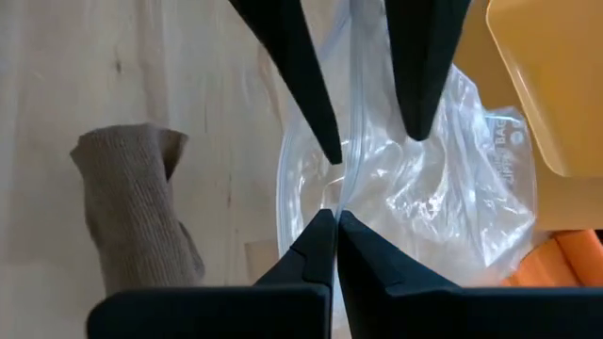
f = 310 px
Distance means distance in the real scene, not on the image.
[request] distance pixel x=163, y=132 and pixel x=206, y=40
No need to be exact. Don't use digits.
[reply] Four inches
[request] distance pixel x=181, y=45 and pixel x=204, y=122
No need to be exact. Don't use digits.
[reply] Three inches
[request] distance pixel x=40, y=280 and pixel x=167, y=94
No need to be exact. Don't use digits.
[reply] Five inches
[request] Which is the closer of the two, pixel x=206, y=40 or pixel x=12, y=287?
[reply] Pixel x=12, y=287
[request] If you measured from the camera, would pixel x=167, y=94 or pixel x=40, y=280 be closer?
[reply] Pixel x=40, y=280
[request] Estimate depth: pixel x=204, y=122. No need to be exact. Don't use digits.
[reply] Nine inches
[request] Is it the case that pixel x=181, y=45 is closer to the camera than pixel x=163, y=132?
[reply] Nope
